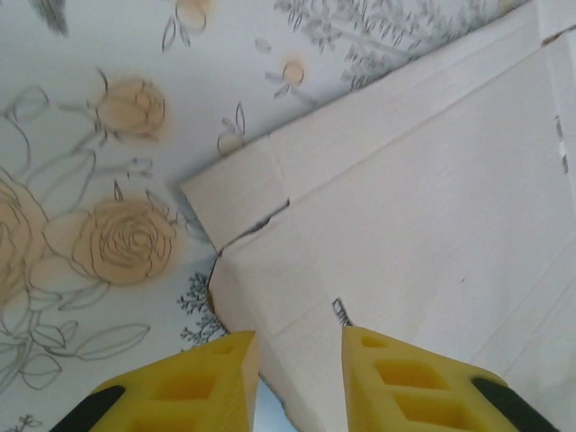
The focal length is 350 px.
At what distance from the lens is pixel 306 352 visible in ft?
0.44

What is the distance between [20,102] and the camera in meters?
0.09

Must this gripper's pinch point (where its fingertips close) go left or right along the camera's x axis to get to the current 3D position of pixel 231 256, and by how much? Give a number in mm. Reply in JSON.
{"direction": "left", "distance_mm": 22}

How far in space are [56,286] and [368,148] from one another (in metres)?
0.12

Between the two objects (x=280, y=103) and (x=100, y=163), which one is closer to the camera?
(x=100, y=163)

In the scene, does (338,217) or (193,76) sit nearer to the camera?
(193,76)

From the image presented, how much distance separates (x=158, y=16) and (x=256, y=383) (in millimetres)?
110

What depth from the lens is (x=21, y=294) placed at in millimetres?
94

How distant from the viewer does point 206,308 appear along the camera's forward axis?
120 millimetres

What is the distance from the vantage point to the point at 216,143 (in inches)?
4.62

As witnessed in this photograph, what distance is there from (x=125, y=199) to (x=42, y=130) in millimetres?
27

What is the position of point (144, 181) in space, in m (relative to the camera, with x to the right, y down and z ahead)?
(-0.045, -0.011, 0.107)

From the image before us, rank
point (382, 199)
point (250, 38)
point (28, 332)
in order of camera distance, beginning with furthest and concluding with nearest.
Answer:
point (382, 199), point (250, 38), point (28, 332)

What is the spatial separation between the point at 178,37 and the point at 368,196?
91 millimetres

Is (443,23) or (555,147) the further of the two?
(555,147)

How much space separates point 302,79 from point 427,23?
0.251 feet

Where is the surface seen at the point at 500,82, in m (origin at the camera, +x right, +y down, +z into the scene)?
(0.112, -0.072, 0.185)

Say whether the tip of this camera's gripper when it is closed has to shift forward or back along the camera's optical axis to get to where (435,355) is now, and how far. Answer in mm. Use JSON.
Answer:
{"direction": "back", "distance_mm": 20}

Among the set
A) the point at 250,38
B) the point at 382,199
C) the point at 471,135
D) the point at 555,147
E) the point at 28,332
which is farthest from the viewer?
the point at 555,147

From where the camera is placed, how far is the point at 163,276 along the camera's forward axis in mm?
112

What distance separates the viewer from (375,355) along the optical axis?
0.07 metres

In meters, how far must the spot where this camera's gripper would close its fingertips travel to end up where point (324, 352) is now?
0.05

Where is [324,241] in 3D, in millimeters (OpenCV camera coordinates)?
(13, 10, 136)

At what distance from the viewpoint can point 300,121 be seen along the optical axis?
5.09 inches

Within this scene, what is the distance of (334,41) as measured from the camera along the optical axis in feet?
0.45

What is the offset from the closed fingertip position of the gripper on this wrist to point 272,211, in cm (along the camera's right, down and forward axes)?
(-0.8, -3.6, 3.0)
